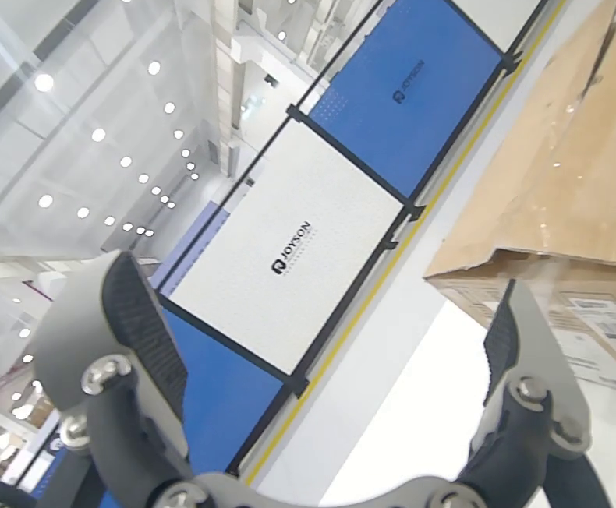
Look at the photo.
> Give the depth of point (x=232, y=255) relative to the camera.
approximately 2.43 metres
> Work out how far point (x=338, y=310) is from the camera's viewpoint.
approximately 2.57 metres
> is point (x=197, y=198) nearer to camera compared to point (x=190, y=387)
no
